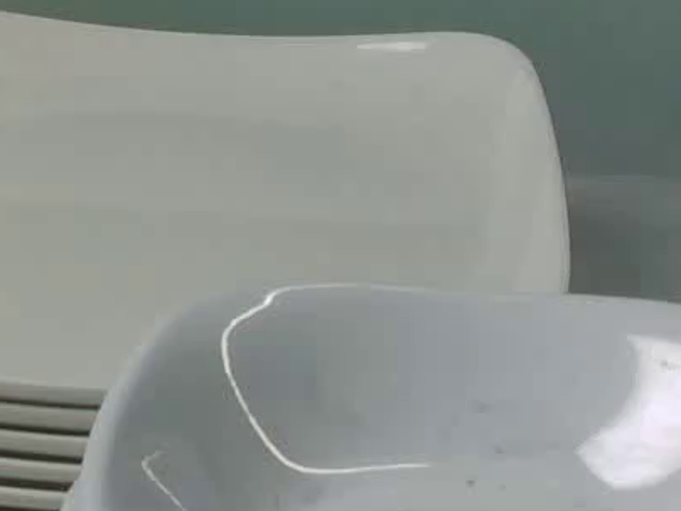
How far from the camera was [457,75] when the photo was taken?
494 mm

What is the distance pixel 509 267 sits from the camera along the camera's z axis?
38.6cm

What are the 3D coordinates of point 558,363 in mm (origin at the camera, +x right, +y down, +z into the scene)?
(38, 19, 269)

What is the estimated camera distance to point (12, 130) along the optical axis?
1.622ft

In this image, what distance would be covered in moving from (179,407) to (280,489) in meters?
0.023

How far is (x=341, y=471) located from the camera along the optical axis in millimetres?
257

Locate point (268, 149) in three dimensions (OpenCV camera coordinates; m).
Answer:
(-0.022, -0.033, 0.474)

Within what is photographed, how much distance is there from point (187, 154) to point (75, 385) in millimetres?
155

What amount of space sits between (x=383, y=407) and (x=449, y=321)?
0.064ft

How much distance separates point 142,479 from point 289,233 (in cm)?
22.1

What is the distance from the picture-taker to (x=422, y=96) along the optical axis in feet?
1.603

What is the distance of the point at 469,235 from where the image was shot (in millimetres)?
438

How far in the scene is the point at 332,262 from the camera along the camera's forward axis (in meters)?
0.429

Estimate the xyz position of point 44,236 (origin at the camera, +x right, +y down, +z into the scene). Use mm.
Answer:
(-86, -6, 439)

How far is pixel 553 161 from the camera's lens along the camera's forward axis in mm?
418

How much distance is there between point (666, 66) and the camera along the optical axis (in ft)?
2.044
